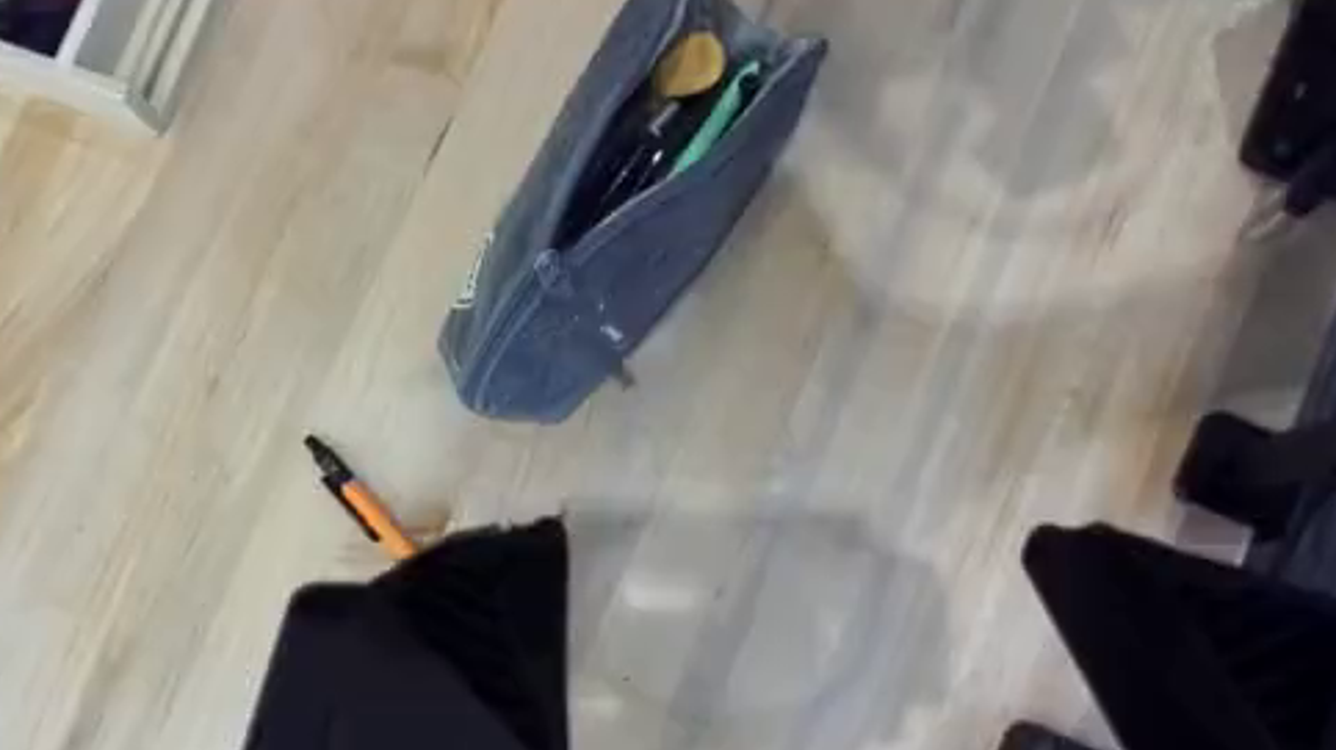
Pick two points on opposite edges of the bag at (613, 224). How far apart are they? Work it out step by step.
True size ≈ 23.1 cm
Endpoints: (499, 416), (740, 15)
Size in pixels = sqrt((740 - 499)^2 + (416 - 15)^2) = 468 px
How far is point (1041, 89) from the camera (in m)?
0.515
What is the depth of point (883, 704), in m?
0.482
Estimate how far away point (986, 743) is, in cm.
47.6
